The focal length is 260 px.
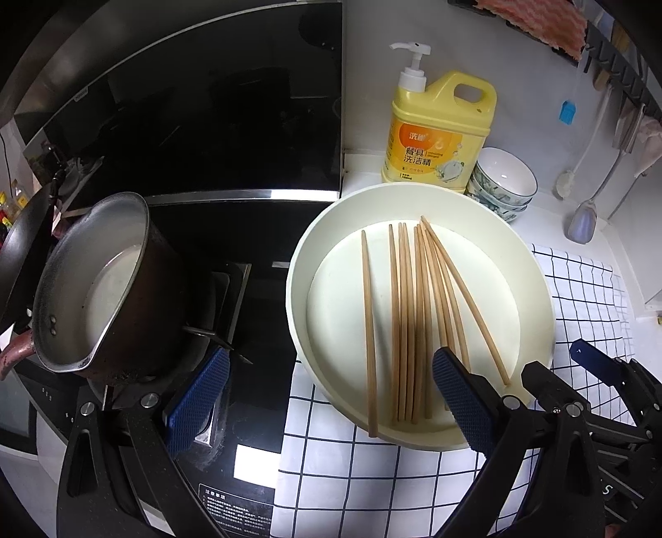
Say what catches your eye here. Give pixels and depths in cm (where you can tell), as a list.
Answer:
- metal pot (99, 282)
- cream round tray (331, 232): 28.6 cm

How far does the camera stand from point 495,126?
0.305 meters

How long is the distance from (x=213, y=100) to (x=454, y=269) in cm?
38.6

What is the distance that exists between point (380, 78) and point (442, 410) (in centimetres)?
43.1

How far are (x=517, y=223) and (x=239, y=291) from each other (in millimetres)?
487

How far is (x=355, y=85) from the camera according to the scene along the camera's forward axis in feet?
0.981

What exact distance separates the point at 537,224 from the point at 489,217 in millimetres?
242

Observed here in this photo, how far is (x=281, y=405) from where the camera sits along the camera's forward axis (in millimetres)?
233

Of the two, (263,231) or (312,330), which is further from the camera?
(263,231)

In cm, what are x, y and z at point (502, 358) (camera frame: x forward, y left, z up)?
(23.2, -19.5, -9.3)

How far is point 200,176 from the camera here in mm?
369

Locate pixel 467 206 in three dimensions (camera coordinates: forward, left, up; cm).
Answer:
(28.7, -17.7, 9.1)

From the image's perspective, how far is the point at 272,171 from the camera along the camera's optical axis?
360 millimetres

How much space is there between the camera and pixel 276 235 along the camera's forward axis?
1.156 ft

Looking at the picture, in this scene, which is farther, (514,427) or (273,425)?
(273,425)

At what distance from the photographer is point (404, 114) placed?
10.02 inches

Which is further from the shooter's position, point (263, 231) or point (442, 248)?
point (263, 231)

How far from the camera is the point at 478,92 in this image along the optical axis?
0.248 m
